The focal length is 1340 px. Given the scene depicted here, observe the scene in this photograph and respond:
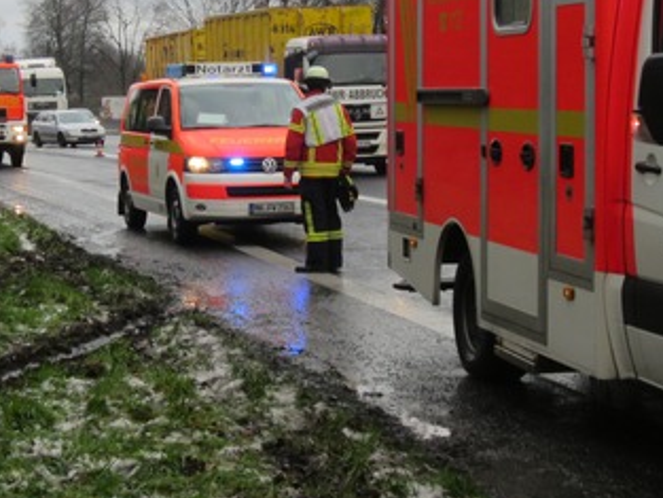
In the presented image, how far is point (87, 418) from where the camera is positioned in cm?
665

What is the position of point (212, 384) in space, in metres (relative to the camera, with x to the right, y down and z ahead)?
(-0.67, 0.76, 7.61)

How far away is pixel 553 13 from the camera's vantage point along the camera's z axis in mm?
6473

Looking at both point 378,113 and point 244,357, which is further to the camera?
point 378,113

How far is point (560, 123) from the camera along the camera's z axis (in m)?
6.45

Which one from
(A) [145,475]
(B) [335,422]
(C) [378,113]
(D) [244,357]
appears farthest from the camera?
(C) [378,113]

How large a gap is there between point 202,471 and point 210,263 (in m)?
8.18

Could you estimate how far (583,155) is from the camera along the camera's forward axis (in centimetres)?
622

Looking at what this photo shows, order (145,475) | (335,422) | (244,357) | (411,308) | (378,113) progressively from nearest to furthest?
1. (145,475)
2. (335,422)
3. (244,357)
4. (411,308)
5. (378,113)

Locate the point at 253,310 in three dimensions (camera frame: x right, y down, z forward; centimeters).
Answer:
(-63, 49, 1080)

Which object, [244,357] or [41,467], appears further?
[244,357]

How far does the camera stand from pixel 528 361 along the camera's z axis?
733 centimetres

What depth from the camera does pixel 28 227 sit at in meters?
16.4

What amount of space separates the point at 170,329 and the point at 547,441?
11.4ft

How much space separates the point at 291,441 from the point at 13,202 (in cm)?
1669

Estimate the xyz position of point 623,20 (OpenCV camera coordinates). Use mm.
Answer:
(1284, -1009, 5954)

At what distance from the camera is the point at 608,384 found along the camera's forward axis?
6.38 metres

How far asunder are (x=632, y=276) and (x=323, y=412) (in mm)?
1780

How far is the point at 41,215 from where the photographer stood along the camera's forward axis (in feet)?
64.7

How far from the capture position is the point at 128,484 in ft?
18.1

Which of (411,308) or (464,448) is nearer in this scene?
(464,448)

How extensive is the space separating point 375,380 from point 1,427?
8.35 ft

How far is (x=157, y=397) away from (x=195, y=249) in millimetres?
7995
